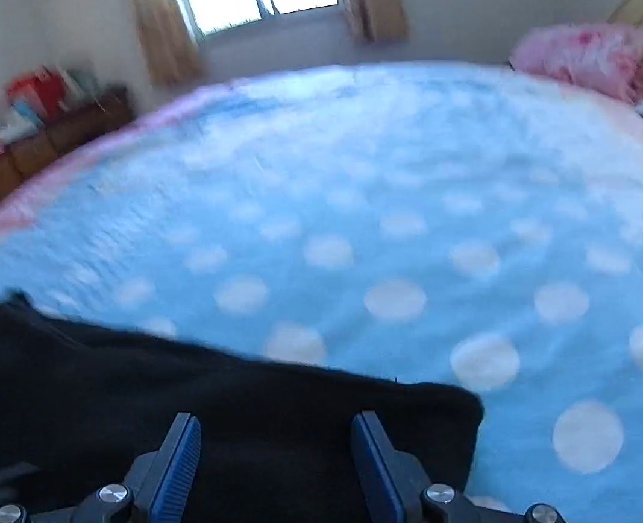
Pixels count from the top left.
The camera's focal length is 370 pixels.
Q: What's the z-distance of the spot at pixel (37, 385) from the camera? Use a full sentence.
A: The spot at pixel (37, 385) lies at roughly 15.1 centimeters from the camera.
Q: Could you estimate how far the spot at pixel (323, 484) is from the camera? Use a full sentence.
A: The camera's distance to the spot at pixel (323, 484) comes out to 10.7 centimeters.
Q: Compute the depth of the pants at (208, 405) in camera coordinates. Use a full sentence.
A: Measured from the camera, the pants at (208, 405) are 13.2 centimeters away.
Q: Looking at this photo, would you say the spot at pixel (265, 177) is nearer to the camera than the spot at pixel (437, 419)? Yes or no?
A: No.
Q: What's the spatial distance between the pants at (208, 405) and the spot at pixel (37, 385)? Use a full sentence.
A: The straight-line distance between the pants at (208, 405) and the spot at pixel (37, 385) is 11.5 centimeters.
